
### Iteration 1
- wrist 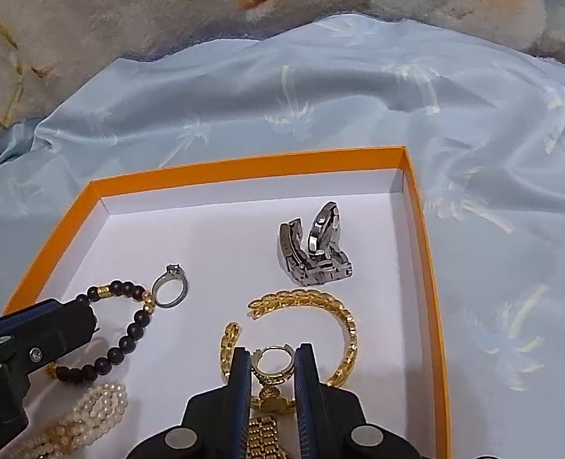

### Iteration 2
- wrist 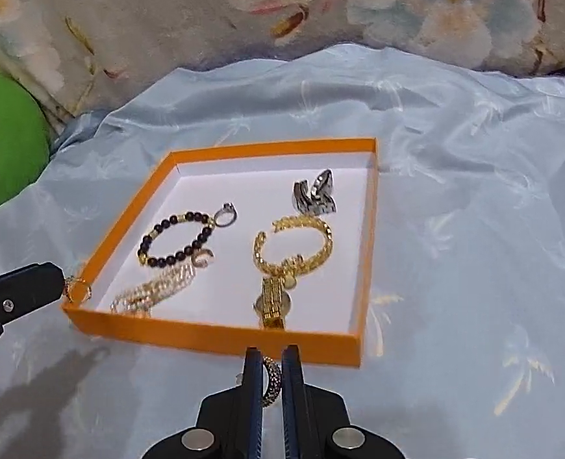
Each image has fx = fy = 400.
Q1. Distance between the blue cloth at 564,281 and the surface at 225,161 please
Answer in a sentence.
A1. The distance is about 314 millimeters.

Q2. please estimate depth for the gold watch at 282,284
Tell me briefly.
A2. Approximately 268 millimeters.

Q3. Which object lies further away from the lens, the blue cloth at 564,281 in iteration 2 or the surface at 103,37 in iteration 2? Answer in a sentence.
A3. The farther one is the surface at 103,37 in iteration 2.

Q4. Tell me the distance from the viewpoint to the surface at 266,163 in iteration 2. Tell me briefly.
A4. Close to 380 millimeters.

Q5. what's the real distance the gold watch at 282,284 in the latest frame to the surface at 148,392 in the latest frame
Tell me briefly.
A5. Just about 113 millimeters.

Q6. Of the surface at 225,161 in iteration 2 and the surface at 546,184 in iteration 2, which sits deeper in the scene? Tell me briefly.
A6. The surface at 225,161 in iteration 2, by depth.

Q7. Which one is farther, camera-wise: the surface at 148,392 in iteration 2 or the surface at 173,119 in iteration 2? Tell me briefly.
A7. The surface at 173,119 in iteration 2, by depth.

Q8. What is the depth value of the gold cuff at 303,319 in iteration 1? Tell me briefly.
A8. 174 millimeters from the camera.

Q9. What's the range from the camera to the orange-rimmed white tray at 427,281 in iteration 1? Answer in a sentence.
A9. Its depth is about 148 millimeters.

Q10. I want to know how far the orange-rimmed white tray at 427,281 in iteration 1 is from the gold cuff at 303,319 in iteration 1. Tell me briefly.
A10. Somewhere around 57 millimeters.

